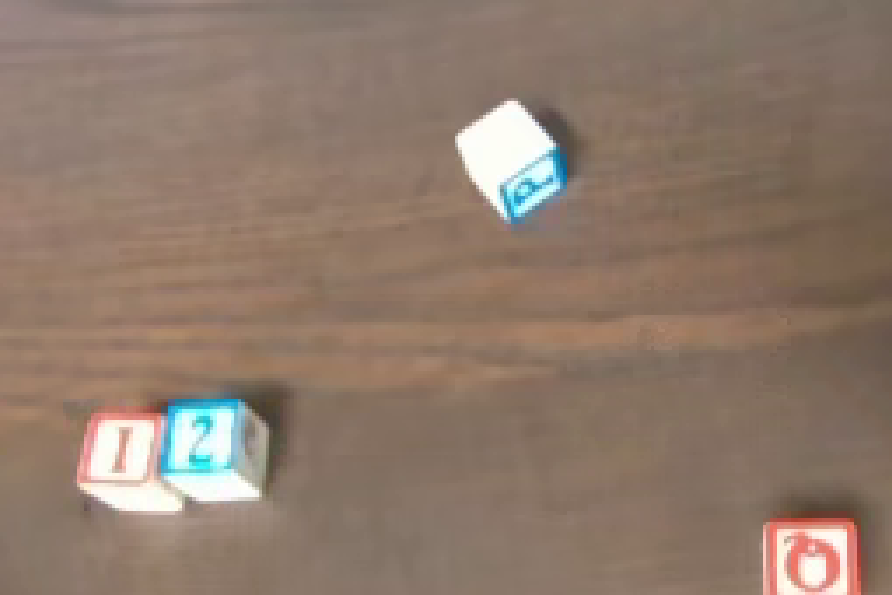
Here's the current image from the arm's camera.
The breadth of the block at (508, 152) is about 3 centimetres.
